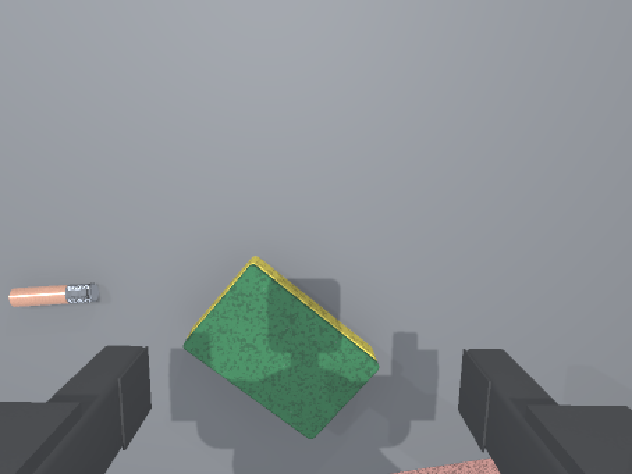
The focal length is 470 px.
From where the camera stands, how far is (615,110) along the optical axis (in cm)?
26.1

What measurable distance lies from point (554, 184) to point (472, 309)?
0.283ft

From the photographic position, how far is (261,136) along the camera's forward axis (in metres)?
0.254

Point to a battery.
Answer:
[53,295]

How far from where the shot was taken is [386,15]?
0.245 m

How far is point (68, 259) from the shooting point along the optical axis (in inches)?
10.31

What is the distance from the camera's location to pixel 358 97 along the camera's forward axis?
0.828 ft

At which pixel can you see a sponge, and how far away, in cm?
(281, 349), 25.2 cm

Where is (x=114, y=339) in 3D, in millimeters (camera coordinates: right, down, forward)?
(-118, 60, 273)

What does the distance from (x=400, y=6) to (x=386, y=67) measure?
0.101 feet

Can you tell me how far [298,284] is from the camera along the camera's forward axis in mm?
272

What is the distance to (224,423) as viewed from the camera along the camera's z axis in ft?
0.941

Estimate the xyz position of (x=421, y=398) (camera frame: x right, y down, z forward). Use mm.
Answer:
(66, 101, 290)

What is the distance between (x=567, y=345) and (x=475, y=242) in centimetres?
9.2

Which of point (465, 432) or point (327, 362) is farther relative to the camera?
point (465, 432)

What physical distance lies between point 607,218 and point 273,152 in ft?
0.650

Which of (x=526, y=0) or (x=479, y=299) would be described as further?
(x=479, y=299)

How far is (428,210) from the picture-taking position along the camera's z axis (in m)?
0.267
